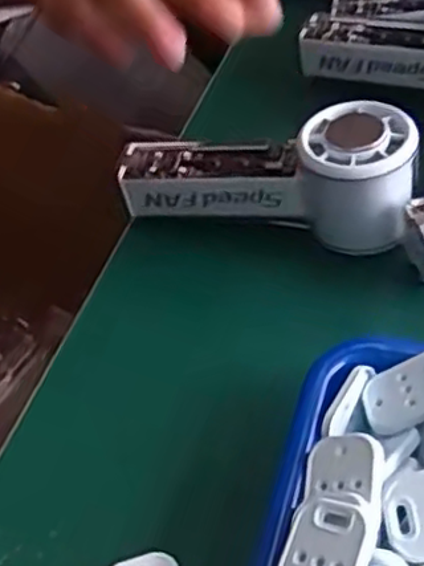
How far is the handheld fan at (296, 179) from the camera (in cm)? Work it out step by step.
Edges: (126, 147), (412, 196)
Real size ≈ 14.8 cm
Apparent size = sqrt((412 - 126)^2 + (196 - 147)^2) = 290 px
Focal length ≈ 820 px
Distance from the camera = focal length * real size / apparent size = 820 * 14.8 / 290 = 41.8 cm
